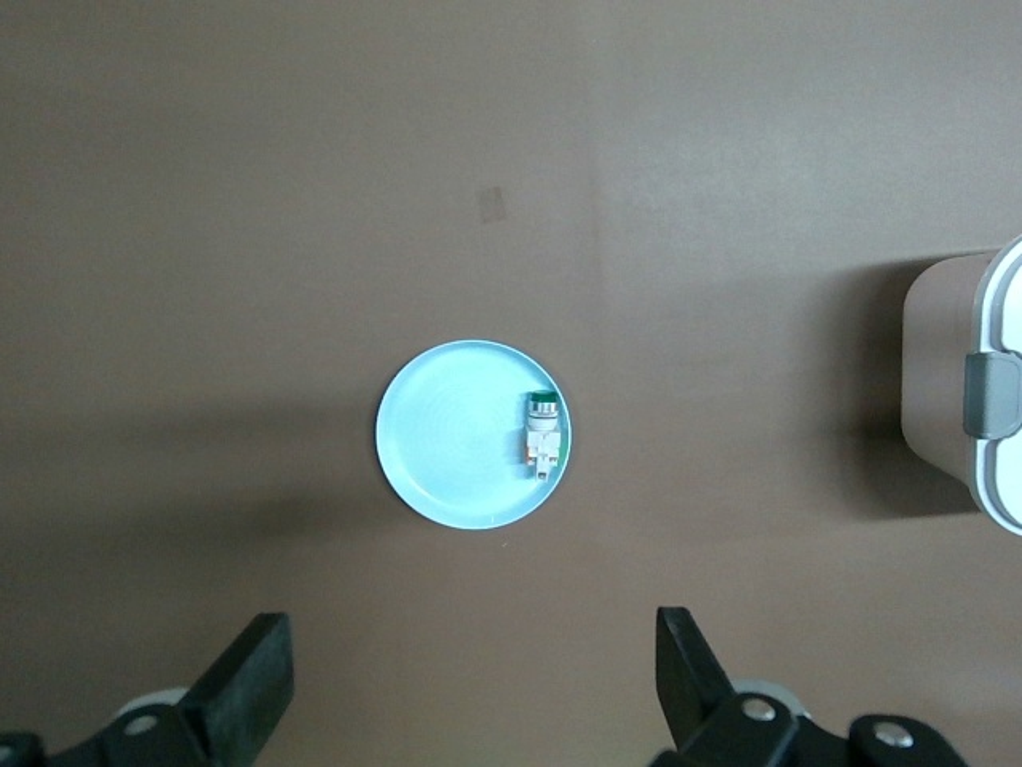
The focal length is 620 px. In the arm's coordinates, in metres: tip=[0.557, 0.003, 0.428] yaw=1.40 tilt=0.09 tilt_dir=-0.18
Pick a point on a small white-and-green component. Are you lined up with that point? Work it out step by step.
Small white-and-green component: pixel (542, 435)
Spot straight below the gripper: (505, 374)
Error right in the picture ≈ 0.033 m
Error up in the picture ≈ -0.052 m
Picture right, in the arm's axes = (cos(yaw), sin(yaw)) = (cos(1.40), sin(1.40)) = (0.170, 0.985)
Picture up, in the arm's axes = (-sin(yaw), cos(yaw)) = (-0.985, 0.170)
Move = error right * picture right + error up * picture up = 0.033 * (0.170, 0.985) + (-0.052) * (-0.985, 0.170) = (0.057, 0.024) m
Target = tip + move = (0.557, 0.003) + (0.057, 0.024) = (0.614, 0.027) m
Length of the move = sqrt(0.057^2 + 0.024^2) = 0.062 m
Lined up (within 0.02 m)? 0.062 >= 0.02, so no
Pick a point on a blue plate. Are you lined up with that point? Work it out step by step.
Blue plate: pixel (449, 456)
Spot straight below the gripper: (505, 374)
Error right in the picture ≈ -0.055 m
Error up in the picture ≈ -0.080 m
Picture right, in the arm's axes = (cos(yaw), sin(yaw)) = (cos(1.40), sin(1.40)) = (0.170, 0.985)
Picture up, in the arm's axes = (-sin(yaw), cos(yaw)) = (-0.985, 0.170)
Move = error right * picture right + error up * picture up = -0.055 * (0.170, 0.985) + (-0.080) * (-0.985, 0.170) = (0.069, -0.068) m
Target = tip + move = (0.557, 0.003) + (0.069, -0.068) = (0.626, -0.065) m
Length of the move = sqrt(0.069^2 + (-0.068)^2) = 0.097 m
Lined up (within 0.02 m)? 0.097 >= 0.02, so no
